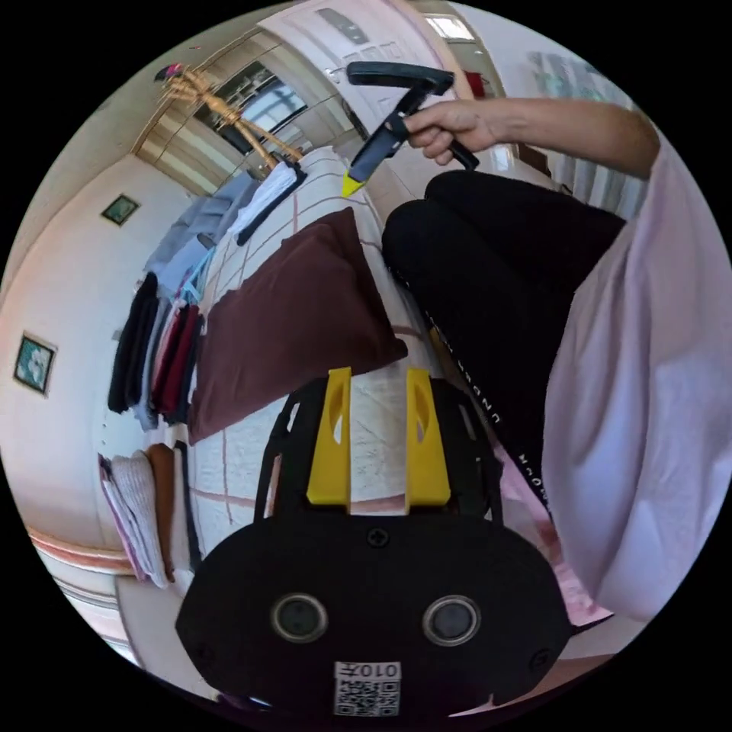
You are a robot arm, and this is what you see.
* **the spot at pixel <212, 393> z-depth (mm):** 349
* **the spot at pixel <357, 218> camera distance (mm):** 349
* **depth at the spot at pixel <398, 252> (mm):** 287
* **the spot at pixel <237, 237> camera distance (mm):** 527
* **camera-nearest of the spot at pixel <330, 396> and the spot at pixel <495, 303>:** spot at pixel <330, 396>
